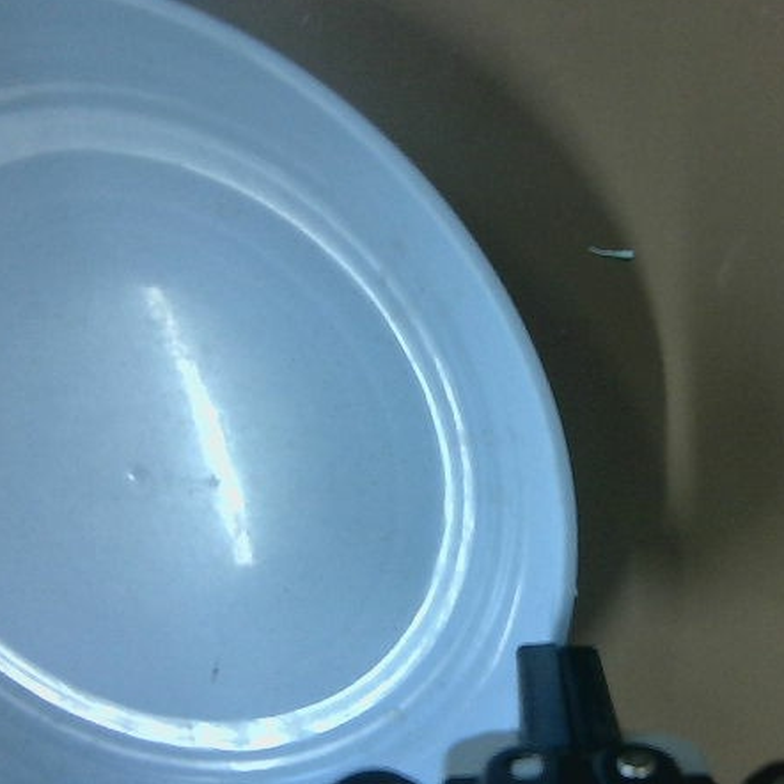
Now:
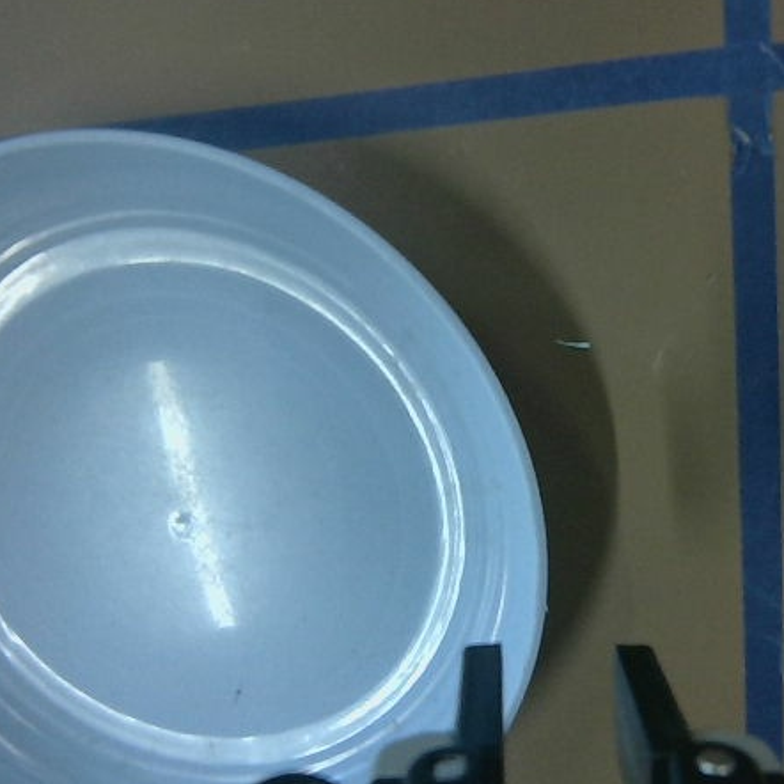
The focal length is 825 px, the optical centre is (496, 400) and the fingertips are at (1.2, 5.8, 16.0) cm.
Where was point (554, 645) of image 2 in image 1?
[584, 630]
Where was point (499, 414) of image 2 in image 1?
[514, 346]
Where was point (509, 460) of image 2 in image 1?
[528, 405]
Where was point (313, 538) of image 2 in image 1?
[291, 496]
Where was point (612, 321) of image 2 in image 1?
[664, 222]
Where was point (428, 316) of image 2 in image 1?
[421, 219]
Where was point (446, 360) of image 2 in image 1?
[444, 276]
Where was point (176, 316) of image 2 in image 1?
[111, 224]
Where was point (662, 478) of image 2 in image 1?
[723, 424]
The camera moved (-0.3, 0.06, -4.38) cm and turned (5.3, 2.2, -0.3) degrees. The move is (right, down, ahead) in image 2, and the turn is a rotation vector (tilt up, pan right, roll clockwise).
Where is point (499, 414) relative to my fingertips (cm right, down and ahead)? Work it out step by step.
Match in image 1: (514, 346)
Lens distortion: small
Corrected for the turn = (514, 346) rotated by (-5.3, -2.2, 0.3) degrees = (482, 422)
Shift in x = 482 - 499 = -17 px
Pixels from centre = 482 - 496 = -14 px
Depth = (focal length * move right - pixels from centre * move ahead) / shift = (825 * (-0.3) - (-14) * (-4.38)) / (-17) = (-247.5 - 61.32) / (-17) = -308.82 / (-17) = 18.2 cm
Right of the camera = (x - centre x) * depth / focal length = (499 - 496) * 18.2 / 825 = 0.1 cm
Down from the camera = (y - centre y) * depth / focal length = (414 - 400) * 18.2 / 825 = 0.3 cm
From the fingertips = (right, down, depth) - fingertips = (0.1, 0.3, 18.2) - (1.2, 5.8, 16.0) = (-1.1, -5.5, 2.2) cm
Would closing now pinch that exact spot? no
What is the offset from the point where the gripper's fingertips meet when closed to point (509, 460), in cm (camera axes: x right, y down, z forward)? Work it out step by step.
Match in image 1: (528, 405)
Lens distortion: small
Corrected for the turn = (528, 405) rotated by (-5.3, -2.2, 0.3) degrees = (496, 482)
Shift in y = 482 - 460 = 22 px
Pixels from centre = 482 - 400 = 82 px
Depth = (focal length * move down - pixels from centre * move ahead) / shift = (825 * 0.06 - 82 * (-4.38)) / 22 = (49.5 - (-359.16)) / 22 = 408.66 / 22 = 18.6 cm
Right of the camera = (x - centre x) * depth / focal length = (509 - 496) * 18.6 / 825 = 0.3 cm
Down from the camera = (y - centre y) * depth / focal length = (460 - 400) * 18.6 / 825 = 1.4 cm
From the fingertips = (right, down, depth) - fingertips = (0.3, 1.4, 18.6) - (1.2, 5.8, 16.0) = (-0.9, -4.4, 2.6) cm
Would closing now pinch that exact spot? no
